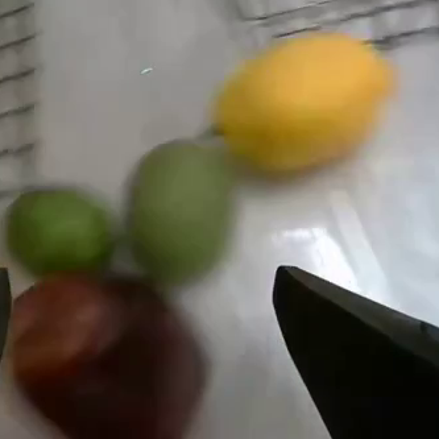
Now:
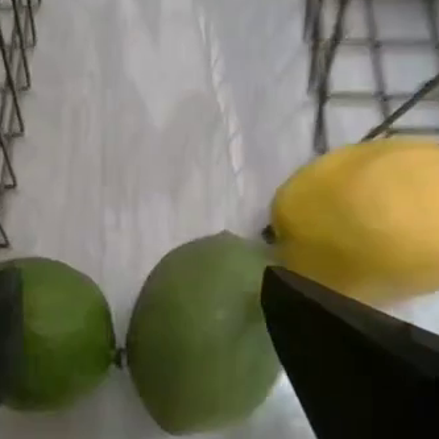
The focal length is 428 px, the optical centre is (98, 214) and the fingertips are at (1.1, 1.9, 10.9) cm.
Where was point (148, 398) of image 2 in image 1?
[142, 262]
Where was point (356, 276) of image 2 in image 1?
[277, 150]
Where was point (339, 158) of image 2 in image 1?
[249, 65]
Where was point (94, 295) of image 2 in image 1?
[91, 208]
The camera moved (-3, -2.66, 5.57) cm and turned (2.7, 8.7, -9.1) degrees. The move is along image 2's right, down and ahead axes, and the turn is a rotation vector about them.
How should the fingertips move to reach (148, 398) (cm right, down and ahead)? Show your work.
Match in image 1: (142, 262)
Lens distortion: small
Corrected for the turn = (142, 262) rotated by (-2.7, -8.7, 9.1) degrees = (67, 284)
Disparity in y = 284 - 398 = -114 px
Pixels from centre = 284 - 214 = 70 px
Depth = (focal length × move down - pixels from centre × move ahead) / disparity = (428 × (-2.66) - 70 × 5.57) / (-114) = (-1138.48 - 389.9) / (-114) = -1528.38 / (-114) = 13.4 cm
Right of the camera = (x - centre x) × depth / focal length = (148 - 98) × 13.4 / 428 = 1.6 cm
Down from the camera = (y - centre y) × depth / focal length = (398 - 214) × 13.4 / 428 = 5.8 cm
From the fingertips = (right, down, depth) - fingertips = (1.6, 5.8, 13.4) - (1.1, 1.9, 10.9) = (0.5, 3.9, 2.5) cm
If I closed now, would that point be between the fingertips? no
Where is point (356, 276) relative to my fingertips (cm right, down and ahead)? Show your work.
Match in image 1: (277, 150)
Lens distortion: small
Corrected for the turn = (277, 150) rotated by (-2.7, -8.7, 9.1) degrees = (210, 196)
Disparity in x = 210 - 356 = -146 px
Pixels from centre = 210 - 98 = 112 px
Depth = (focal length × move right - pixels from centre × move ahead) / disparity = (428 × (-3) - 112 × 5.57) / (-146) = (-1284 - 623.84) / (-146) = -1907.84 / (-146) = 13.1 cm
Right of the camera = (x - centre x) × depth / focal length = (356 - 98) × 13.1 / 428 = 7.9 cm
Down from the camera = (y - centre y) × depth / focal length = (276 - 214) × 13.1 / 428 = 1.9 cm
From the fingertips = (right, down, depth) - fingertips = (7.9, 1.9, 13.1) - (1.1, 1.9, 10.9) = (6.8, 0.0, 2.2) cm
If I closed now, would that point be between the fingertips? no
